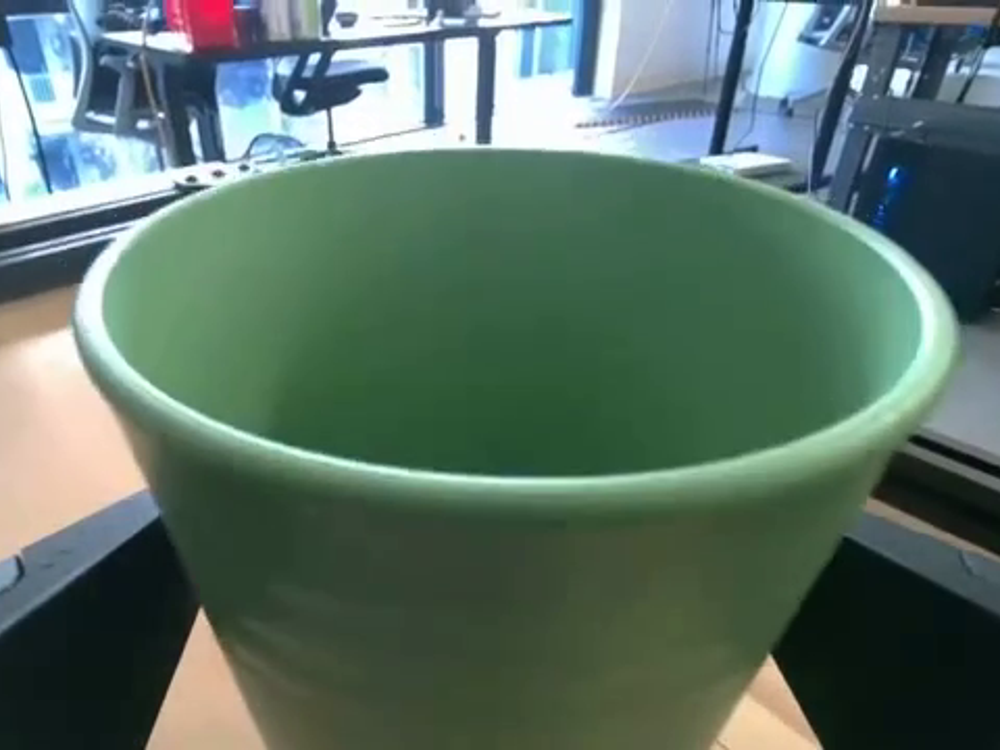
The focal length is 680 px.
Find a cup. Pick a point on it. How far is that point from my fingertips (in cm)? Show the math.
Where the fingertips would meet: pixel (479, 491), depth: about 10.9 cm
Cup: pixel (515, 396), depth: about 12.7 cm
Ahead = object depth - fingertip depth = 12.7 - 10.9 = 1.8 cm
Right of the fingertips: about 0.9 cm
Down from the fingertips: about -1.5 cm
Straight-line distance = sqrt(ahead^2 + right^2 + down^2) = sqrt(1.8^2 + 0.9^2 + (-1.5)^2) = 2.5 cm
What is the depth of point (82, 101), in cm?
244.4
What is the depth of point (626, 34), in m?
4.374
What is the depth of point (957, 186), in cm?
203.5
